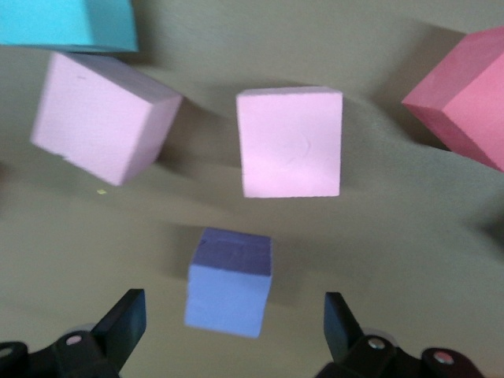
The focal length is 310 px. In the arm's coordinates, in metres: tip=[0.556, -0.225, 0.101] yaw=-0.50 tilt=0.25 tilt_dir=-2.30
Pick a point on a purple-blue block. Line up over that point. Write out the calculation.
Purple-blue block: pixel (230, 269)
Where the gripper would land: (249, 222)
Gap right in the picture ≈ -0.010 m
Gap up in the picture ≈ -0.012 m
Picture right, in the arm's axes = (cos(yaw), sin(yaw)) = (cos(-0.50), sin(-0.50)) = (0.878, -0.479)
Picture up, in the arm's axes = (-sin(yaw), cos(yaw)) = (0.479, 0.878)
Move = gap right × picture right + gap up × picture up = -0.010 × (0.878, -0.479) + (-0.012) × (0.479, 0.878) = (-0.015, -0.006) m
Goal = tip + move = (0.556, -0.225) + (-0.015, -0.006) = (0.541, -0.231) m
Distance to move = √((-0.015)² + (-0.006)²) = 0.016 m
Lined up already (within 0.02 m)? 0.016 < 0.02, so yes
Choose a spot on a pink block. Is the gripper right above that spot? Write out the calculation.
Pink block: pixel (105, 116)
Where the gripper would land: (249, 222)
Gap right in the picture ≈ -0.078 m
Gap up in the picture ≈ 0.097 m
Picture right, in the arm's axes = (cos(yaw), sin(yaw)) = (cos(-0.50), sin(-0.50)) = (0.878, -0.479)
Picture up, in the arm's axes = (-sin(yaw), cos(yaw)) = (0.479, 0.878)
Move = gap right × picture right + gap up × picture up = -0.078 × (0.878, -0.479) + 0.097 × (0.479, 0.878) = (-0.022, 0.123) m
Goal = tip + move = (0.556, -0.225) + (-0.022, 0.123) = (0.534, -0.102) m
Distance to move = √((-0.022)² + 0.123²) = 0.125 m
Lined up (within 0.02 m)? 0.125 ≥ 0.02, so no
